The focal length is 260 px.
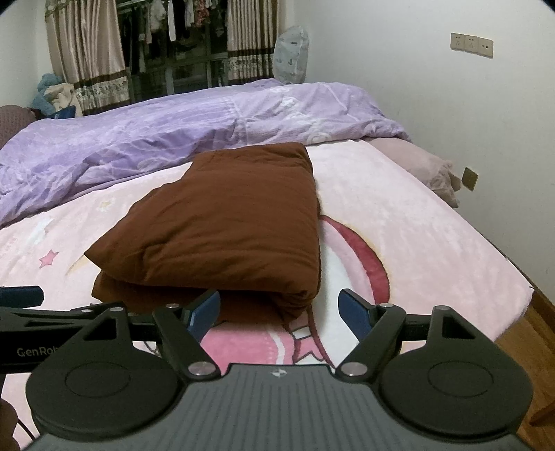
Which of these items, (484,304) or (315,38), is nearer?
(484,304)

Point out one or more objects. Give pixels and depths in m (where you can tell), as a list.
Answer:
- brown garment (222, 222): 0.276 m
- curtains (87, 52)

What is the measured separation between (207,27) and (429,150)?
2.995 meters

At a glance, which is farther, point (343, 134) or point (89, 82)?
point (89, 82)

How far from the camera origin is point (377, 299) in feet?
0.988

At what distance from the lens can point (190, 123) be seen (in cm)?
70.8

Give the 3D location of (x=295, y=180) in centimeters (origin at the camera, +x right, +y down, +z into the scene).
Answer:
(2.4, -7.5, 37.4)

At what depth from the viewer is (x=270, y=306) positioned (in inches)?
10.99

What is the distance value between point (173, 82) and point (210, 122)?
3.176 meters

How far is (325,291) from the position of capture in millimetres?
315

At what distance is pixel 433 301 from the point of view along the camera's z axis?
29.0 cm

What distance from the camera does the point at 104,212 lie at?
481 mm

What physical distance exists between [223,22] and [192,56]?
61.4 centimetres

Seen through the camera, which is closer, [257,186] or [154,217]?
[154,217]

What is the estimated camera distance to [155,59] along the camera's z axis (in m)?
2.544

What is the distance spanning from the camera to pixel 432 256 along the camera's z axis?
1.154ft

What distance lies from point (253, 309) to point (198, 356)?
0.225 metres

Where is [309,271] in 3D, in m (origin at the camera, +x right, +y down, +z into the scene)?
(0.032, 0.041, 0.265)
